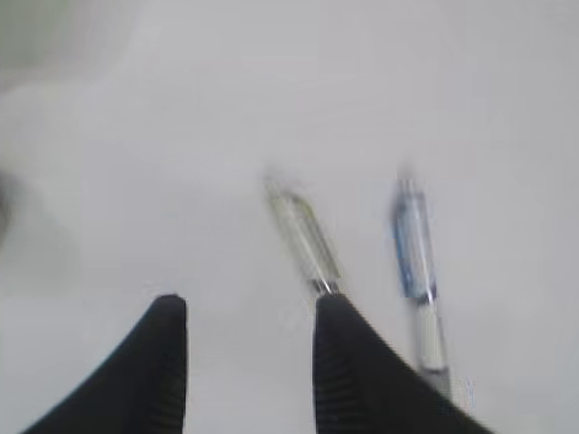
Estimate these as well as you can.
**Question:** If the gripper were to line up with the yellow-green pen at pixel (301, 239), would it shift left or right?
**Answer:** Right.

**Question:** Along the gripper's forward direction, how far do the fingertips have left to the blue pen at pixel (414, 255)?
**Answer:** 14.7 cm.

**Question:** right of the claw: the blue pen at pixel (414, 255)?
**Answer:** Yes.

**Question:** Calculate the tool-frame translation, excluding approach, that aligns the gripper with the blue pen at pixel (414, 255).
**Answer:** Right 7.7 cm, down 6.0 cm.

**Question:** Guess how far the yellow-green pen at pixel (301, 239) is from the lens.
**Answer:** 27.3 cm.

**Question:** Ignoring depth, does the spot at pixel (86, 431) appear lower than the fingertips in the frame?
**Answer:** Yes.

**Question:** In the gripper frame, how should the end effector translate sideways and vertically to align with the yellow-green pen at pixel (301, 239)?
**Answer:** Right 2.5 cm, down 5.1 cm.

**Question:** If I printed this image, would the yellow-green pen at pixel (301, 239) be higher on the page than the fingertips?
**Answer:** Yes.

